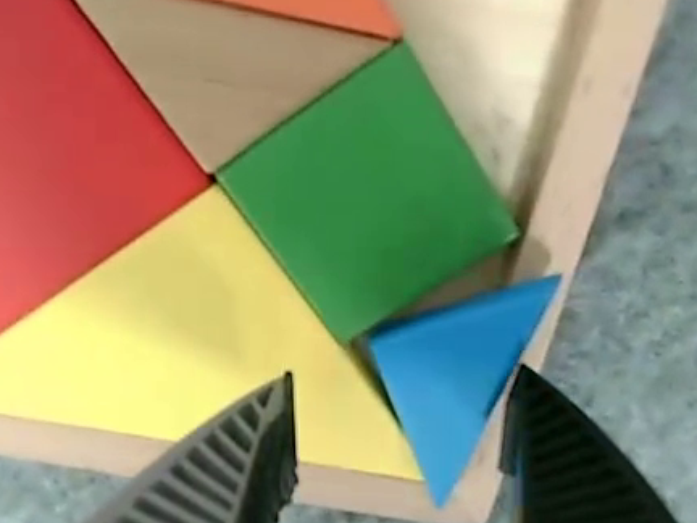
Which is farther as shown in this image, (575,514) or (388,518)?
(388,518)

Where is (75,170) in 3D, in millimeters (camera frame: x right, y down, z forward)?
(-39, -13, 107)

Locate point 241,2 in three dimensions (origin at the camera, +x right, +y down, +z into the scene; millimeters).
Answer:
(-14, -33, 97)

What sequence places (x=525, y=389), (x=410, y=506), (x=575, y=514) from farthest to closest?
(x=410, y=506)
(x=525, y=389)
(x=575, y=514)

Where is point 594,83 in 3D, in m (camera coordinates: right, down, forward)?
(0.034, -0.024, 0.102)

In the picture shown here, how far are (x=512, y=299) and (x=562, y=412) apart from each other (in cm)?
1.9

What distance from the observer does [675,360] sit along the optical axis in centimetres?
12.6

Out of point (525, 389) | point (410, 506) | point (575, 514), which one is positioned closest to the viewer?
point (575, 514)

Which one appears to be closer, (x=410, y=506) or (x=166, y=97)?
(x=166, y=97)

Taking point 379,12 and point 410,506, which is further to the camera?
point 410,506

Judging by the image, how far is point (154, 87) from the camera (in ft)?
0.330

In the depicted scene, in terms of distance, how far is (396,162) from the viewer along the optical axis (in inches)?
4.14

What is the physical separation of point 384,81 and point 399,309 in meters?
0.037

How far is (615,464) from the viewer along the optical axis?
9.8 centimetres

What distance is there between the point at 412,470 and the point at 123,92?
0.271 ft

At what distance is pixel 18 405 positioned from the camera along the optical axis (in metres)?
0.128

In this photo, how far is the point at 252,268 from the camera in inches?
4.51

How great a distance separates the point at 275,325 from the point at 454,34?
0.052 meters

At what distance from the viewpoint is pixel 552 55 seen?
103 mm

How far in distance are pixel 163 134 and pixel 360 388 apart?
5.2cm

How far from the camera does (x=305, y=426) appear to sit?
0.129 metres

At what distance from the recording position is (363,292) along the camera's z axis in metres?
0.114
